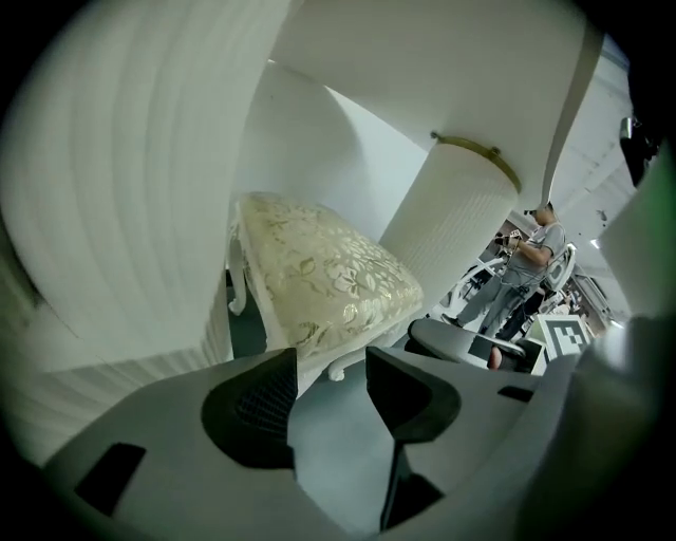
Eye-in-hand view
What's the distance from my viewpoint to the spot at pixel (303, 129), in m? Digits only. 0.351
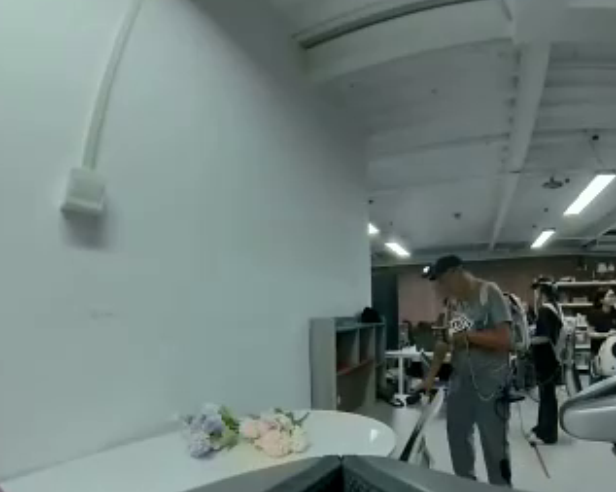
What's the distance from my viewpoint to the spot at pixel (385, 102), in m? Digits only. 2.285
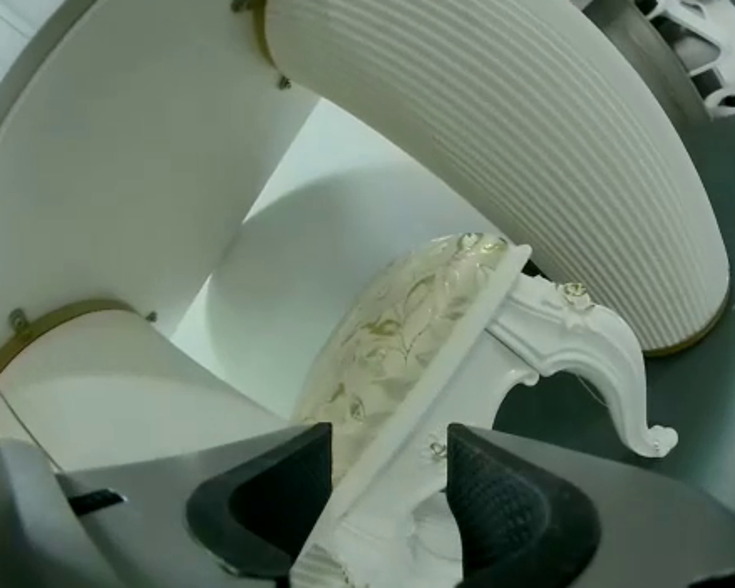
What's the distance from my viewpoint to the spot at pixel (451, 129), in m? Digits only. 0.226
